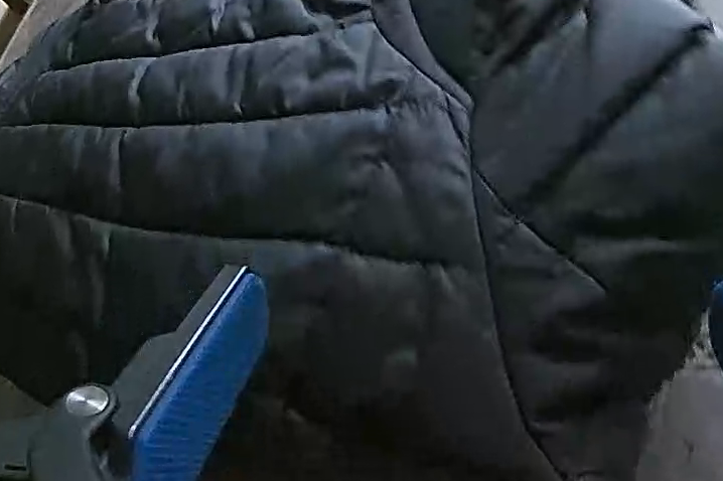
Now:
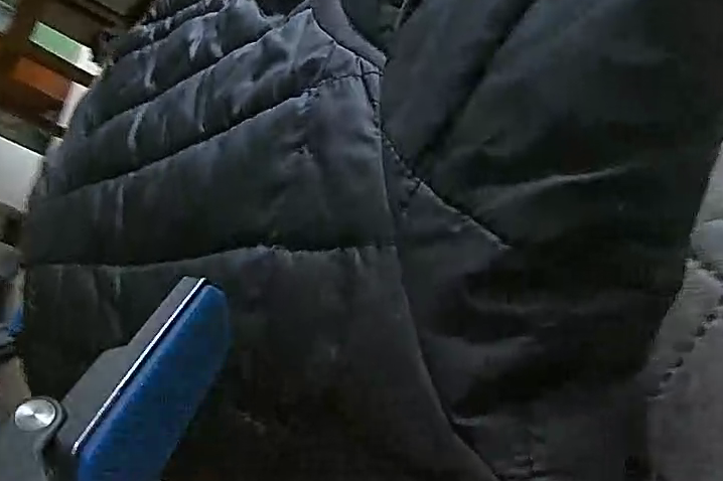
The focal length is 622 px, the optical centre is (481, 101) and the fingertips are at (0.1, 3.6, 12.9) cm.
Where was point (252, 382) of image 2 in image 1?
[299, 373]
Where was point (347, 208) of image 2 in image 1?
[434, 231]
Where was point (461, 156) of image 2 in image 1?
[568, 212]
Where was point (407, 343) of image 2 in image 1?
[492, 358]
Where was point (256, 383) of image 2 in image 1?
[305, 375]
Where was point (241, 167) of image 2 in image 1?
[297, 163]
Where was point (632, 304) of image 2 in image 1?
[675, 345]
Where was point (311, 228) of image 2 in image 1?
[388, 241]
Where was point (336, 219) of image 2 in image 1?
[420, 239]
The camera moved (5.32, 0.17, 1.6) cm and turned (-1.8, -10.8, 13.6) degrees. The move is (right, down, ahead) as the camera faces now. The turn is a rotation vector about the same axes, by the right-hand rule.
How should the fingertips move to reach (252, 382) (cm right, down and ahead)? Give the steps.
In image 1: (299, 373)
Lens distortion: too large to triangulate
Estimated depth ≈ 12.9 cm
Right of the camera ≈ -5.4 cm
Down from the camera ≈ 6.6 cm
From the fingertips = (right, down, depth) − fingertips = (-5.4, 6.6, 12.9) − (0.1, 3.6, 12.9) = (-5.5, 3.0, 0.0) cm
Between the fingers? no
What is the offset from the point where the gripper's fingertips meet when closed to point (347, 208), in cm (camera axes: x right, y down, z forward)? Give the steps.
In image 1: (434, 231)
Lens distortion: small
Corrected for the turn = (434, 231) rotated by (1.8, 10.8, -13.6) degrees = (580, 205)
Shift in x = 580 − 347 = 233 px
Pixels from centre = 580 − 481 = 99 px
Depth = (focal length × move right − pixels from centre × move ahead) / shift = (622 × 5.32 − 99 × 1.6) / 233 = (3309.04 − 158.4) / 233 = 3150.64 / 233 = 13.5 cm
Right of the camera = (x − centre x) × depth / focal length = (347 − 481) × 13.5 / 622 = -2.9 cm
Down from the camera = (y − centre y) × depth / focal length = (208 − 101) × 13.5 / 622 = 2.3 cm
From the fingertips = (right, down, depth) − fingertips = (-2.9, 2.3, 13.5) − (0.1, 3.6, 12.9) = (-3.0, -1.3, 0.6) cm
Between the fingers? maybe
